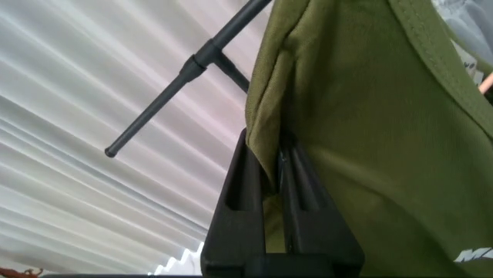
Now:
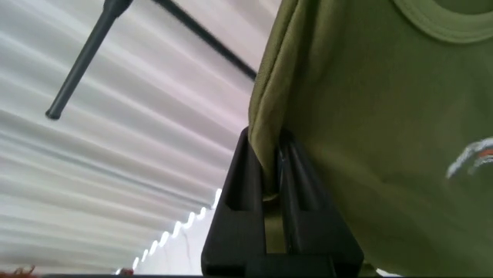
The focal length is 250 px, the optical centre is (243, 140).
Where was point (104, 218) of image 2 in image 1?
[119, 235]
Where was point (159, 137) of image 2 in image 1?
[187, 166]
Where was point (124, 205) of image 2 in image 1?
[140, 226]
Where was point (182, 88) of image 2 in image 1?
[218, 124]
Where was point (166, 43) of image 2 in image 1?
[210, 83]
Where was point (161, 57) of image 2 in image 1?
[204, 95]
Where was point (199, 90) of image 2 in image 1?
[233, 128]
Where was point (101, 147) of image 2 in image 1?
[131, 168]
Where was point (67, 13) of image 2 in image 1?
[129, 49]
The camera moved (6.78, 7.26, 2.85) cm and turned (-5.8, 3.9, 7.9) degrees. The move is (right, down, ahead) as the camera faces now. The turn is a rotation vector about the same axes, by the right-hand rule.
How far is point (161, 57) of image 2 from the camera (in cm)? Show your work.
Match in image 1: (204, 95)
Lens distortion: small
Corrected for the turn = (204, 95) rotated by (5.8, -3.9, -7.9) degrees = (177, 75)
Disparity in y = 75 - 57 = 18 px
Pixels from centre = 75 - 140 = -65 px
Depth = (focal length * move down - pixels from centre * move ahead) / disparity = (250 * 7.26 - (-65) * 2.85) / 18 = (1815 - (-185.25)) / 18 = 2000.25 / 18 = 111.1 cm
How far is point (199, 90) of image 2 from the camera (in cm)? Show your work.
Match in image 1: (233, 128)
Lens distortion: small
Corrected for the turn = (233, 128) rotated by (5.8, -3.9, -7.9) degrees = (212, 105)
Disparity in y = 105 - 90 = 15 px
Pixels from centre = 105 - 140 = -35 px
Depth = (focal length * move down - pixels from centre * move ahead) / disparity = (250 * 7.26 - (-35) * 2.85) / 15 = (1815 - (-99.75)) / 15 = 1914.75 / 15 = 127.7 cm
